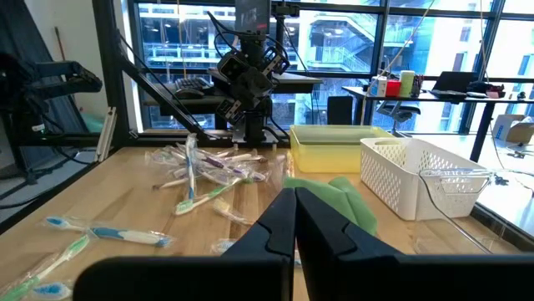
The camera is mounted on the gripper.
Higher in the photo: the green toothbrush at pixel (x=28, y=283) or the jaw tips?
In the photo, the jaw tips appear higher than the green toothbrush at pixel (x=28, y=283).
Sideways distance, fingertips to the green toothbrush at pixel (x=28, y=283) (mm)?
Maybe 276 mm to the left.
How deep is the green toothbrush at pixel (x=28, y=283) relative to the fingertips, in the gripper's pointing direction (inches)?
5.0 in in the pointing direction.
